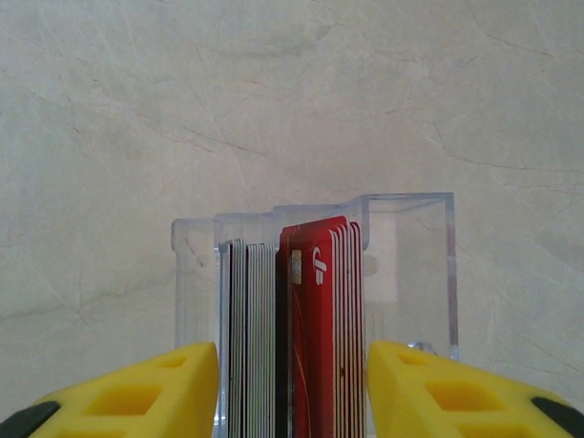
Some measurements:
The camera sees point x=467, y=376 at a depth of 7.1 cm.
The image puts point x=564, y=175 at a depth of 19.2 cm.
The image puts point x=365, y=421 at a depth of 9.3 cm.
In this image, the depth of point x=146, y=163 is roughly 20.0 cm.
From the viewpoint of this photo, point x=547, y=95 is 19.6 cm away.
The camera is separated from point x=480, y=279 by 18.9 cm.
